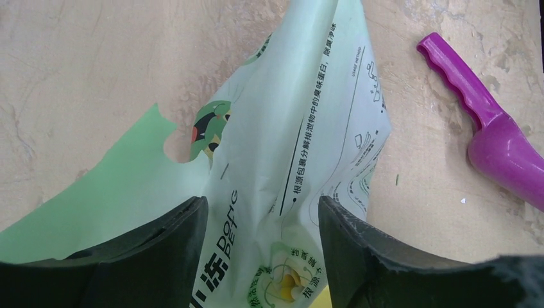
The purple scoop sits 10 inches from the gripper's fingertips.
